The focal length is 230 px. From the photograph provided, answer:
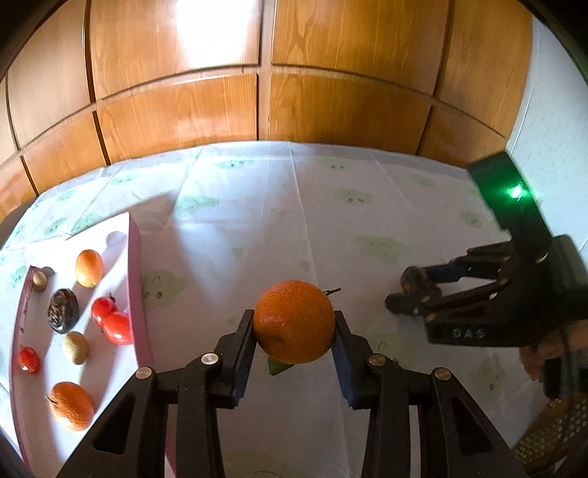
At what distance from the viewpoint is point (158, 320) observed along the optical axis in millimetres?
156

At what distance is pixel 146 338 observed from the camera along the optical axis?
13.9 centimetres

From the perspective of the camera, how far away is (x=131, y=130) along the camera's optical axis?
1.093ft

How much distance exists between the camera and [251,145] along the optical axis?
0.385m

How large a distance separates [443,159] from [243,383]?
0.659m

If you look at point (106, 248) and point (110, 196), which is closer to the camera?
point (106, 248)

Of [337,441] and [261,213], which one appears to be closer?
[337,441]

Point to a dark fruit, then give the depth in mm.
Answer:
[411, 279], 172 mm

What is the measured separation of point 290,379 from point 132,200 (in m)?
0.306

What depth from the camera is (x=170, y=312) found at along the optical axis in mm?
162

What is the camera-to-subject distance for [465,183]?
1.346 feet

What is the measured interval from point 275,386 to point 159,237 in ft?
0.627

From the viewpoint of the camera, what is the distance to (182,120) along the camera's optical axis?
352 millimetres

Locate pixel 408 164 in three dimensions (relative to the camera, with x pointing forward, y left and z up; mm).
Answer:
(410, -251, 197)

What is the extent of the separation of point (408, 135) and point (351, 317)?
18.59 inches

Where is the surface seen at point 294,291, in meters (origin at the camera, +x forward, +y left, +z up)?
(0.102, -0.001, -0.016)

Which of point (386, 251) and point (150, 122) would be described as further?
point (150, 122)

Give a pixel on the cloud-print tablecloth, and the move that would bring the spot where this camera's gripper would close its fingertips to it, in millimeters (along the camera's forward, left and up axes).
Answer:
(257, 220), offset (113, 38, 74)

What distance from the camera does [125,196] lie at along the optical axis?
10.44 inches
